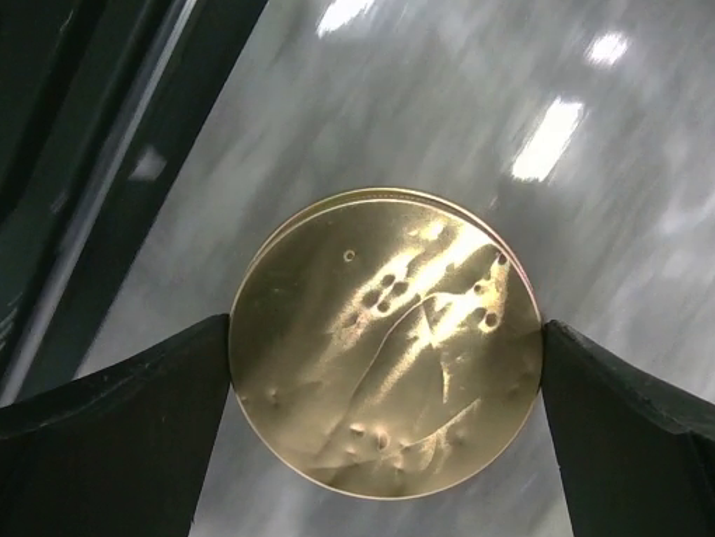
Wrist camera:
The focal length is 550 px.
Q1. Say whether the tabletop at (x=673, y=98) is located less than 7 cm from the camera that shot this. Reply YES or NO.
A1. NO

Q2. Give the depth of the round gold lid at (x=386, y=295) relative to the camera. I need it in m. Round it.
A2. ~0.14 m

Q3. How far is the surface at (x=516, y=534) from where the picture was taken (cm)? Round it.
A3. ~16 cm

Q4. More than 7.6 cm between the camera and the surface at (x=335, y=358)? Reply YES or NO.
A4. YES

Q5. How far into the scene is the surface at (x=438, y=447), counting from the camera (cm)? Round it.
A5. ~14 cm

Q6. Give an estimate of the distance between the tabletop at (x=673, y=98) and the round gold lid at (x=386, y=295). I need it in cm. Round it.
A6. ~9 cm

